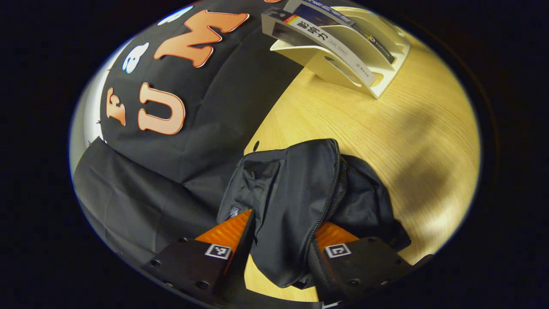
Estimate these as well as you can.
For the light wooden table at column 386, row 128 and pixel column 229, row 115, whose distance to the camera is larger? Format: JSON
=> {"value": "pixel column 229, row 115"}
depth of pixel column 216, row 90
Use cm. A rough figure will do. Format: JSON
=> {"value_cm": 51}
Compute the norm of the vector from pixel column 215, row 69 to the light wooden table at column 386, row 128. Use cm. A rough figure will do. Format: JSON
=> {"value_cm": 62}
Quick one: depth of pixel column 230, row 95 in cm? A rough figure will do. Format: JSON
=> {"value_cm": 54}
